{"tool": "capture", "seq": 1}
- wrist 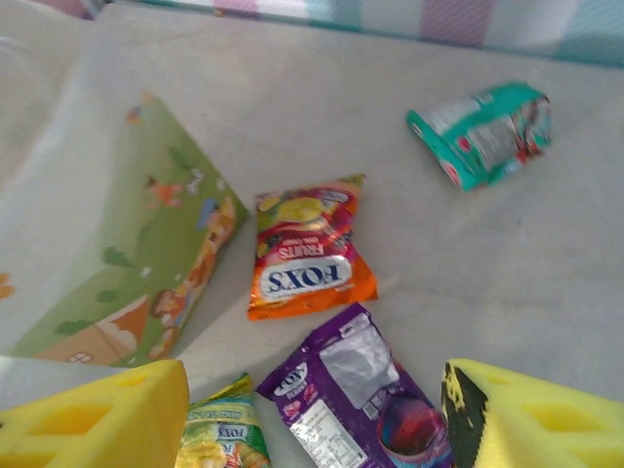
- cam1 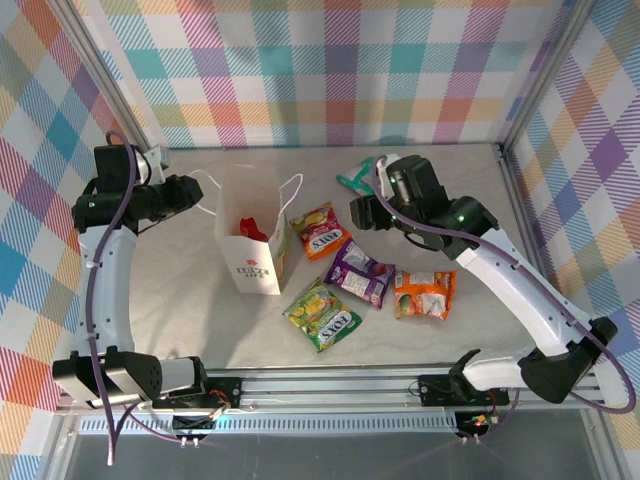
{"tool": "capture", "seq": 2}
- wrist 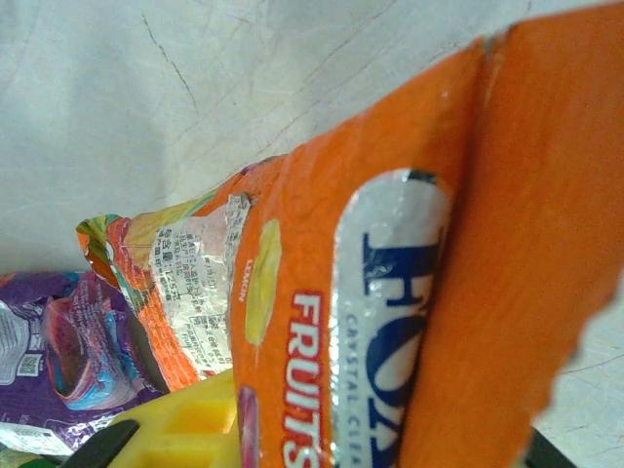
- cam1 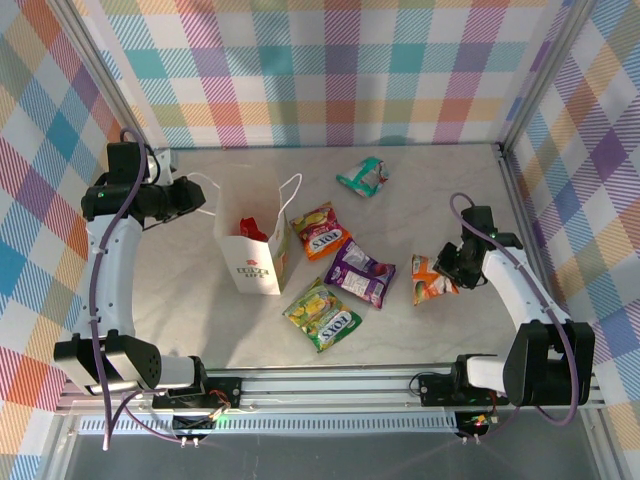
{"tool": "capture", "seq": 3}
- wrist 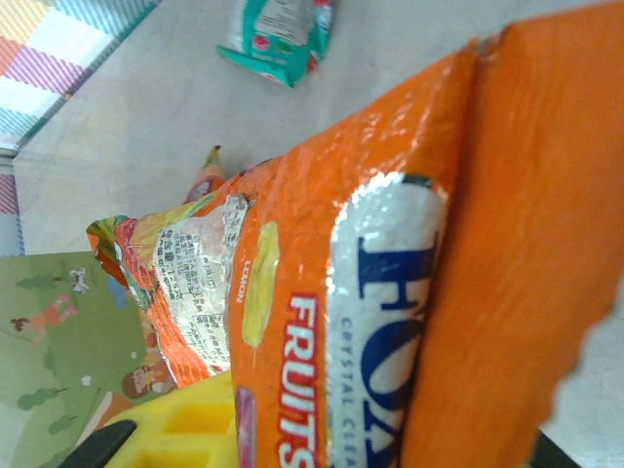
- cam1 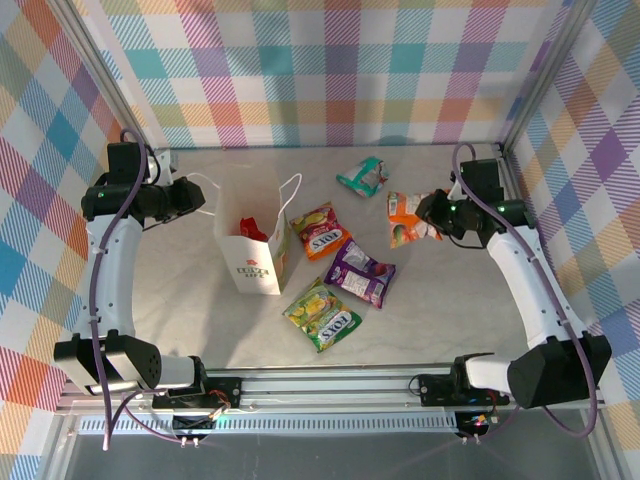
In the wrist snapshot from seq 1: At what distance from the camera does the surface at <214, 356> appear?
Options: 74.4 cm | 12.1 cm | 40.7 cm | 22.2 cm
40.7 cm
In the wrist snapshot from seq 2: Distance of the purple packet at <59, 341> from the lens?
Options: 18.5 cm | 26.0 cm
18.5 cm
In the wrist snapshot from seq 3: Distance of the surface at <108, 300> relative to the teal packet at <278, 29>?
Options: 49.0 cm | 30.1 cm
30.1 cm
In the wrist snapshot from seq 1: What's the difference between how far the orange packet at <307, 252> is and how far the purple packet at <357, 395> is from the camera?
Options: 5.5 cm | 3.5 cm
5.5 cm
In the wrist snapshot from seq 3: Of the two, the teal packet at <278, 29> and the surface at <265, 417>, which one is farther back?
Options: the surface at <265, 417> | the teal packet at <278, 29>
the teal packet at <278, 29>
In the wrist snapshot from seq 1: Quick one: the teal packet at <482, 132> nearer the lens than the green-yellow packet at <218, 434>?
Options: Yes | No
No
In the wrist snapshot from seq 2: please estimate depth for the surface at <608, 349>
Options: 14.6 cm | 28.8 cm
14.6 cm
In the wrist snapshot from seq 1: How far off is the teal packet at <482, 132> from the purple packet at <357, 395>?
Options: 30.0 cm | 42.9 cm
30.0 cm
